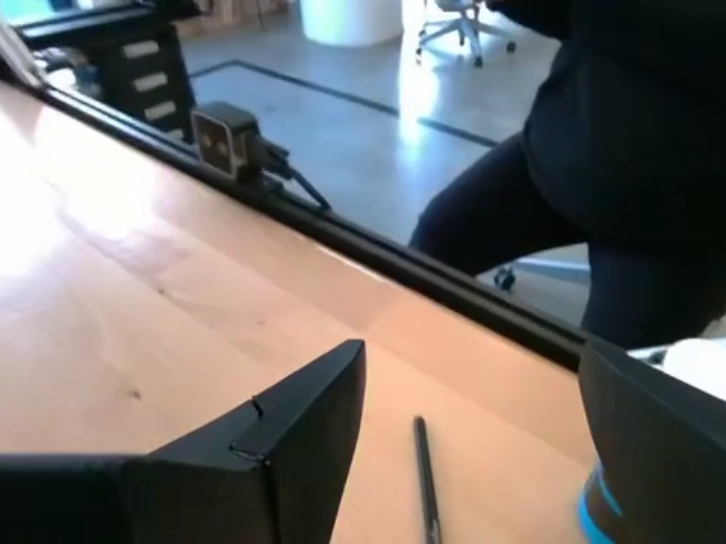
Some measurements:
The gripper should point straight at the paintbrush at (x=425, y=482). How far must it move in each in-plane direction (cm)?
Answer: left: 1.1; down: 10.0
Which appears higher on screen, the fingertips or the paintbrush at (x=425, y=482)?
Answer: the fingertips
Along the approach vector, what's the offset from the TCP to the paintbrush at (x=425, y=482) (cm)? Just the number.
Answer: 7.1
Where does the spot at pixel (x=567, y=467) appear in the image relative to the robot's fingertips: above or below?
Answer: below
